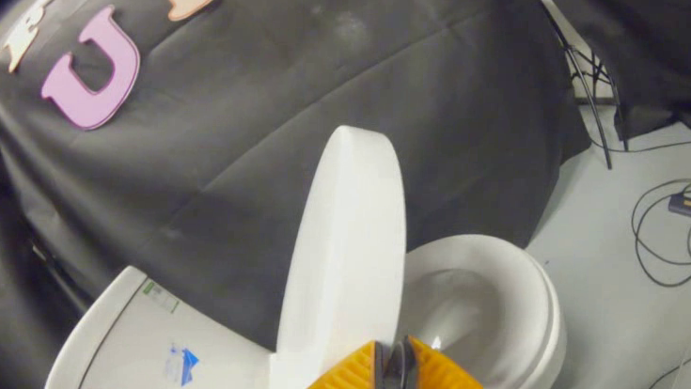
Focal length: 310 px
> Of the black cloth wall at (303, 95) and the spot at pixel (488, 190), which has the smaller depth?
The black cloth wall at (303, 95) is closer.
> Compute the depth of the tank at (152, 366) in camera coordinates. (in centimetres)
Roughly 29 cm from the viewpoint.
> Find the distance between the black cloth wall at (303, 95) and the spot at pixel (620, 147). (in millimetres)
Just about 1084 mm.
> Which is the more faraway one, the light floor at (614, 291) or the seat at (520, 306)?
That would be the light floor.
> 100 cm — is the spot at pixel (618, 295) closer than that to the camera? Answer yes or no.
Yes
